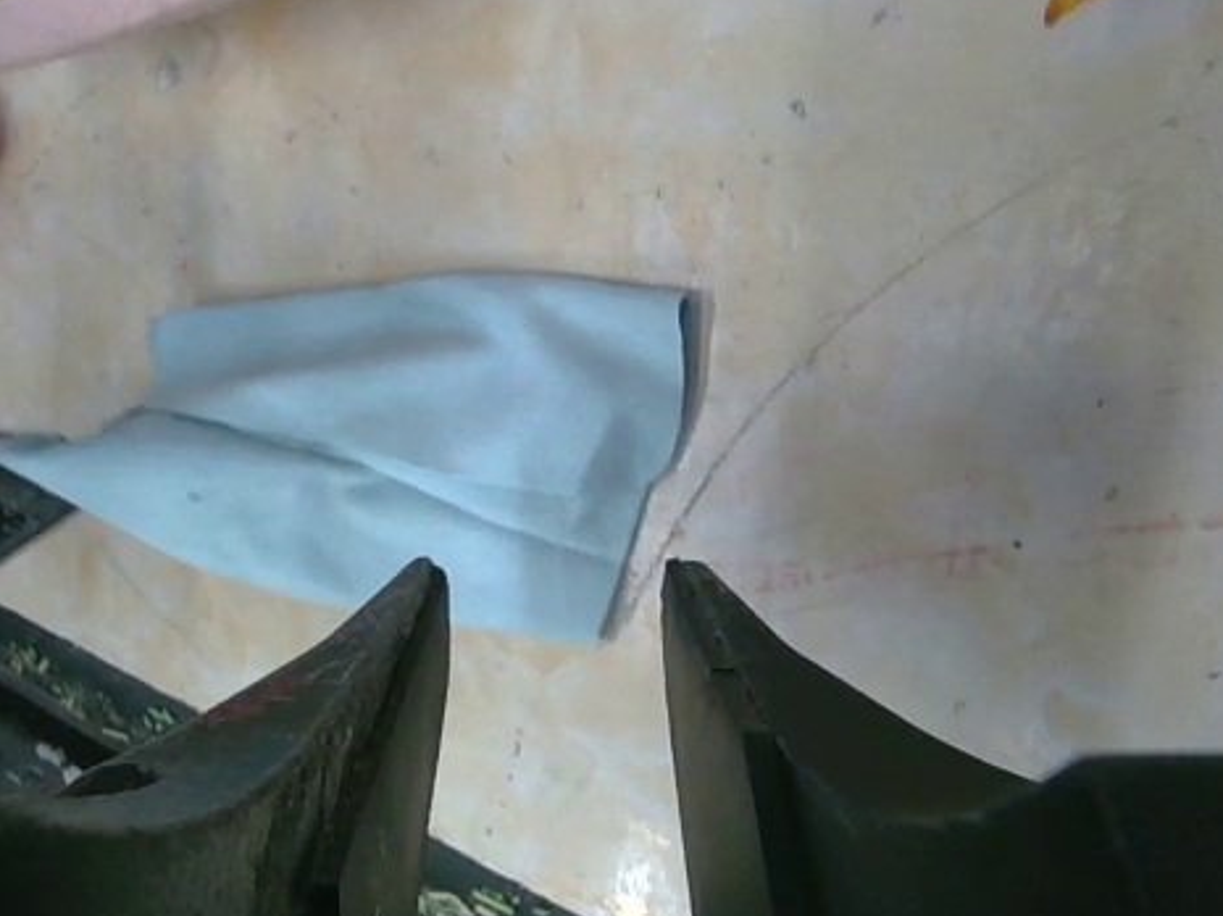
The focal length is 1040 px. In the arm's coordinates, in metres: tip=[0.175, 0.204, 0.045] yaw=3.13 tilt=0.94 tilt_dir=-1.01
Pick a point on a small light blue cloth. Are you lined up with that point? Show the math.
Small light blue cloth: at (472, 422)
Where the gripper would land, going straight down: (690, 533)
Offset right in the image: about -0.043 m
Offset up in the image: about 0.017 m
Image right, in the arm's axes = (cos(yaw), sin(yaw)) = (cos(3.13), sin(3.13)) = (-1.000, 0.012)
Image up, in the arm's axes = (-sin(yaw), cos(yaw)) = (-0.012, -1.000)
Move = offset right * image right + offset up * image up = -0.043 * (-1.000, 0.012) + 0.017 * (-0.012, -1.000) = (0.043, -0.018) m
New position = tip + move = (0.175, 0.204) + (0.043, -0.018) = (0.218, 0.186) m
Distance to move = sqrt(0.043^2 + (-0.018)^2) = 0.047 m
Lined up (within 0.02 m)? 0.047 >= 0.02, so no
